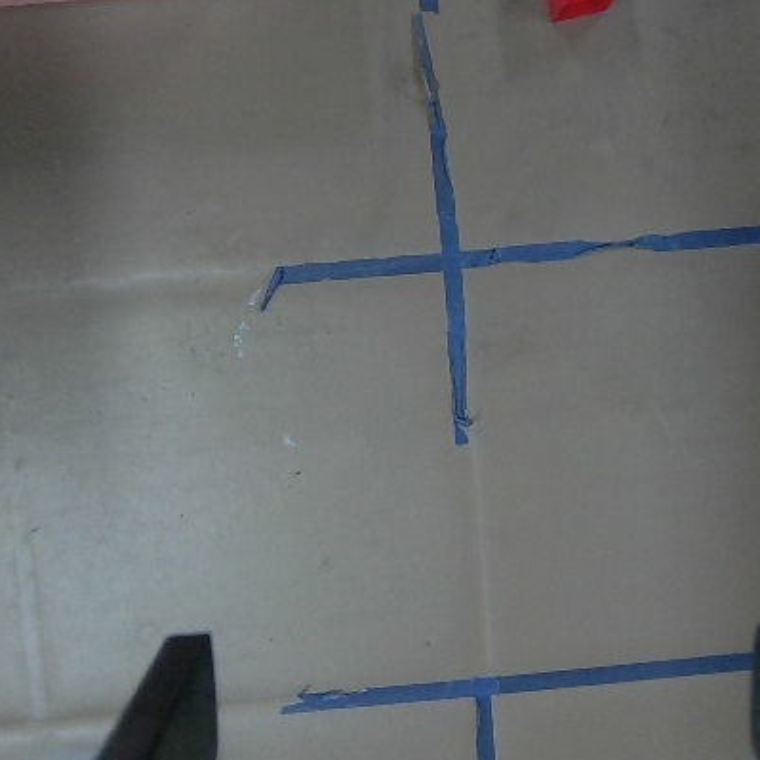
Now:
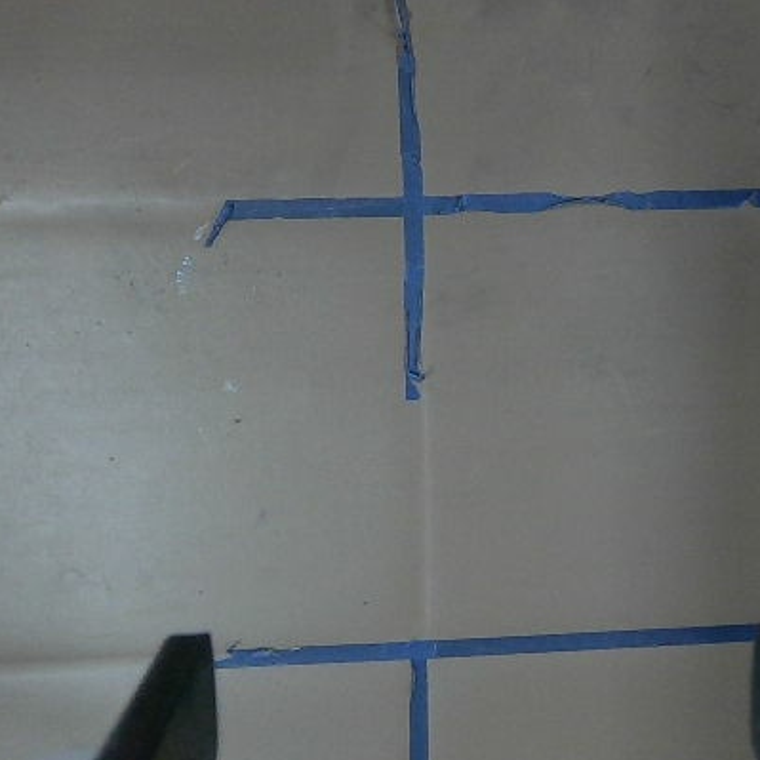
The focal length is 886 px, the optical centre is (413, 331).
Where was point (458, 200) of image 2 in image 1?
[493, 253]
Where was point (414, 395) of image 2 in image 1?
[463, 440]
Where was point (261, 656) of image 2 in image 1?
[332, 699]
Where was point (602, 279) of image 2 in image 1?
[636, 318]
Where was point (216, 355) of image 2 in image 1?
[274, 412]
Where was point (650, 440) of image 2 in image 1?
[693, 471]
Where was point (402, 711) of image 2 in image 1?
[470, 748]
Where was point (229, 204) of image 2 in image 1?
[279, 270]
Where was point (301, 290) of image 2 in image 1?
[351, 346]
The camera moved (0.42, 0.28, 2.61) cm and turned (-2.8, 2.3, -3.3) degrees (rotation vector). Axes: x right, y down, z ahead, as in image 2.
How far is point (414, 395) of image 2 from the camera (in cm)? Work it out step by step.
In image 1: (463, 440)
Lens distortion: small
Corrected for the turn = (463, 440) rotated by (2.8, -2.3, 3.3) degrees = (422, 398)
Parallax in x = 422 - 414 = 8 px, too small to triangulate
Depth by eye ≈ 46.9 cm
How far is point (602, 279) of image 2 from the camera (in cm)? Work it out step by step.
In image 1: (636, 318)
Lens distortion: small
Corrected for the turn = (636, 318) rotated by (2.8, -2.3, 3.3) degrees = (600, 287)
Parallax in y = 287 - 279 = 8 px, too small to triangulate
Depth by eye ≈ 46.9 cm
